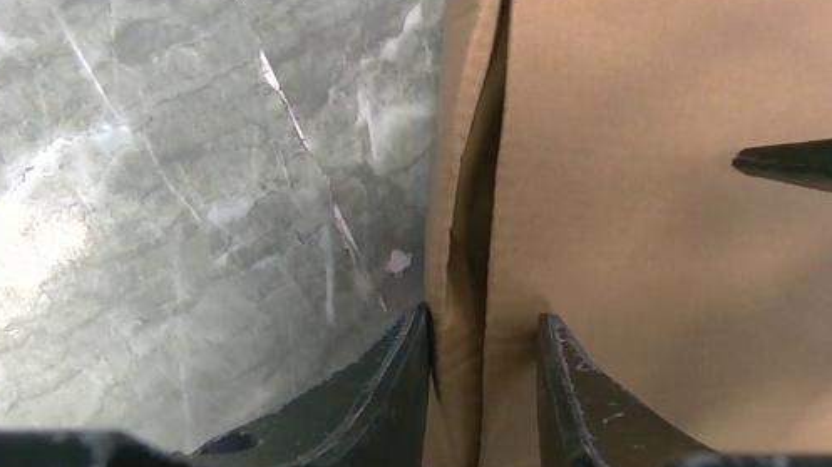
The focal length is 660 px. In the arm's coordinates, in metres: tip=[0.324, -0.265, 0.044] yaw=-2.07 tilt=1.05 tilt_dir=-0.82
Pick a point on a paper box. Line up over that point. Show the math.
Paper box: pixel (631, 44)
Spot straight below the gripper: (485, 326)
Gap right in the image ≈ 0.034 m
Gap up in the image ≈ 0.069 m
Image right, in the arm's axes = (cos(yaw), sin(yaw)) = (cos(-2.07), sin(-2.07)) = (-0.479, -0.878)
Image up, in the arm's axes = (-sin(yaw), cos(yaw)) = (0.878, -0.479)
Move = gap right · image right + gap up · image up = 0.034 · (-0.479, -0.878) + 0.069 · (0.878, -0.479) = (0.044, -0.063) m
New position = tip + move = (0.324, -0.265) + (0.044, -0.063) = (0.368, -0.328) m
Length of the move = √(0.044² + (-0.063)²) = 0.077 m
Lined up already (within 0.02 m)? 0.077 ≥ 0.02, so no
